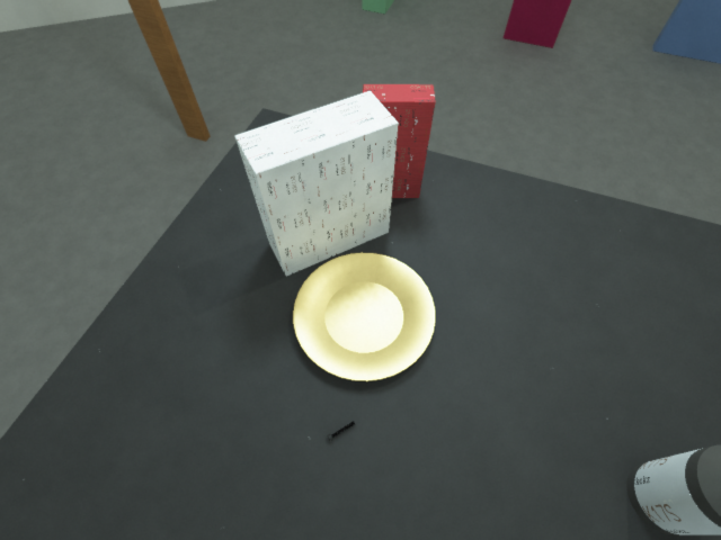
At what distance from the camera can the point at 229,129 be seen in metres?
2.169

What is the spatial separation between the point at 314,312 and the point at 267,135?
0.226 metres

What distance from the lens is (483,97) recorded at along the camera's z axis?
90.75 inches

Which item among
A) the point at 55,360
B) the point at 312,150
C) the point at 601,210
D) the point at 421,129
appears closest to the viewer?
the point at 312,150

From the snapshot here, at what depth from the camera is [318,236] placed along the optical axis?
1.808 feet

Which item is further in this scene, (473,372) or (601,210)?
(601,210)

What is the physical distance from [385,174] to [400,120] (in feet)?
0.262

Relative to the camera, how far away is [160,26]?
1637mm

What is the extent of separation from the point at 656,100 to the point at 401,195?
7.836ft

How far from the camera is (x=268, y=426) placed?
480mm

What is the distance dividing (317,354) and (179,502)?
20.9cm

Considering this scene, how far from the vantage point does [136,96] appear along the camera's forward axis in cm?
232.2

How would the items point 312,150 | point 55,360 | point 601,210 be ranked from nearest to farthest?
point 312,150 → point 601,210 → point 55,360

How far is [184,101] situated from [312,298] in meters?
1.773

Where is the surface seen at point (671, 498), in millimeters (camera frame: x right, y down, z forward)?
(283, 208, 380)

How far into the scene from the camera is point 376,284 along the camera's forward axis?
0.576 m

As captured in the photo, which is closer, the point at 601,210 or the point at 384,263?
the point at 384,263

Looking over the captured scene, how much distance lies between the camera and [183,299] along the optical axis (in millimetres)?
569

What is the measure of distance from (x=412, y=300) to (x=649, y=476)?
0.306 m

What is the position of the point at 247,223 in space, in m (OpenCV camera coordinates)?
(-0.173, -0.072, 0.639)

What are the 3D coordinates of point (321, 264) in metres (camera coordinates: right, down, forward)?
(-0.056, -0.007, 0.598)

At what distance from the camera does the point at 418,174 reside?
0.621 m

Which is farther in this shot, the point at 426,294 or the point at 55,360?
the point at 55,360
